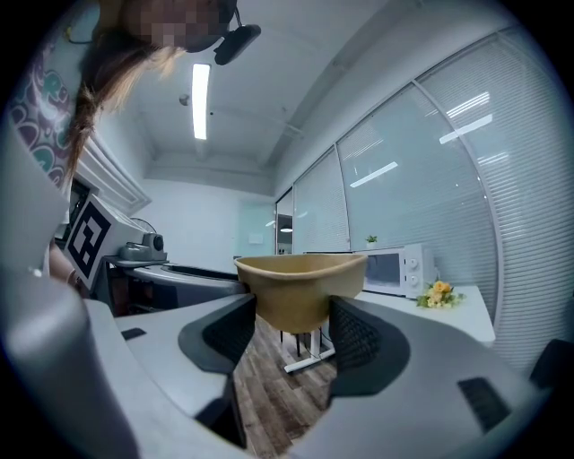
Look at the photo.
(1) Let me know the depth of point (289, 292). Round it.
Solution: 0.1 m
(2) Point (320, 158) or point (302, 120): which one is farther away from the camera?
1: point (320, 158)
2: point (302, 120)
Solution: 2
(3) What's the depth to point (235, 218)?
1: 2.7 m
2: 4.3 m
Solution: 1
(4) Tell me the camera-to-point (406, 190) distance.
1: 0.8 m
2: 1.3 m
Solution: 1
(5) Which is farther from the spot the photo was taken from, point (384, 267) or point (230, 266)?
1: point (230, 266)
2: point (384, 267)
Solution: 1
